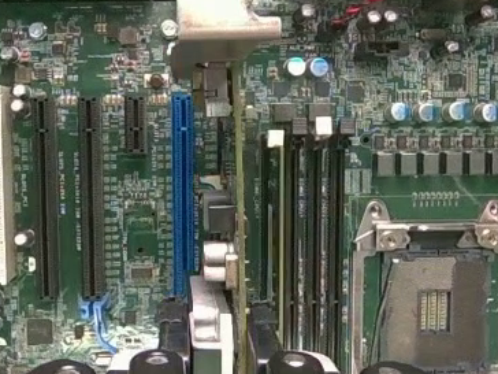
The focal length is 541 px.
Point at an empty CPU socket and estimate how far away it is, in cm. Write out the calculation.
Location: (429, 300)
Edges: (385, 310), (486, 312)
Span in pixels = √((486 - 385)² + (312 - 310)²) = 101 px
Actual span ≈ 4.8 cm
Depth = focal length × actual span / span in pixels = 541 × 4.8 / 101 = 25.7 cm
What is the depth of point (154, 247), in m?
0.24
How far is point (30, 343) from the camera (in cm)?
24.5
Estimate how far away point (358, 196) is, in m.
0.24
